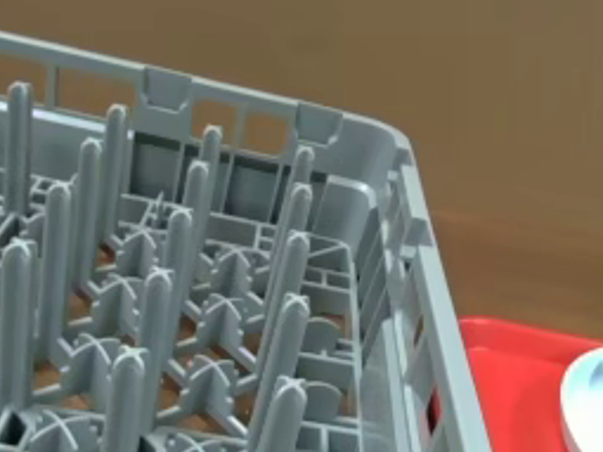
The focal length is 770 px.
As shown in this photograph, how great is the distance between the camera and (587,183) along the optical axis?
639 millimetres

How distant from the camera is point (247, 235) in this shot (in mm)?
502

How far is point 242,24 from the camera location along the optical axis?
578mm

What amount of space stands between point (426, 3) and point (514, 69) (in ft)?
0.286

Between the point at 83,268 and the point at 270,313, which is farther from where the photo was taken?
the point at 83,268

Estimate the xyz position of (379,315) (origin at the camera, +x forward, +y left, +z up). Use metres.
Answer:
(0.387, -0.040, -0.046)

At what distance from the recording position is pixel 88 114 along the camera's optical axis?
48.2 cm

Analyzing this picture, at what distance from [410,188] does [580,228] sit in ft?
1.055

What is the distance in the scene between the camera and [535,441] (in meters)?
0.392

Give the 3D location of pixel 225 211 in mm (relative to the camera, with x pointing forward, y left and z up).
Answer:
(512, 49, 9)

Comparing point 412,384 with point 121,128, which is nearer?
point 412,384

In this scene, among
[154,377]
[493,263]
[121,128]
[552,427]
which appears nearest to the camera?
[154,377]

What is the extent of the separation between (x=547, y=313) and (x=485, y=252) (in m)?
0.083

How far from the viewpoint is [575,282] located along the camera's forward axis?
1.889 ft

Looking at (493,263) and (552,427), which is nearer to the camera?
(552,427)

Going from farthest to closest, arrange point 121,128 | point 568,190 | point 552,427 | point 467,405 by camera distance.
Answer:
point 568,190 → point 121,128 → point 552,427 → point 467,405

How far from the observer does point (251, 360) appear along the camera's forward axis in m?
0.380

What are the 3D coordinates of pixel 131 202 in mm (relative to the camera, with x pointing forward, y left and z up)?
(492, 107, 14)

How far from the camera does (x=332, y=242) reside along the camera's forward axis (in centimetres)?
50.2

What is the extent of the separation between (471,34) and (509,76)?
4.6cm

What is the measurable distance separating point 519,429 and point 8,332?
0.845ft

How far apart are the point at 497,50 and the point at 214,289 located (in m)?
0.306

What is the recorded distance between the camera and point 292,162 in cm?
48.8
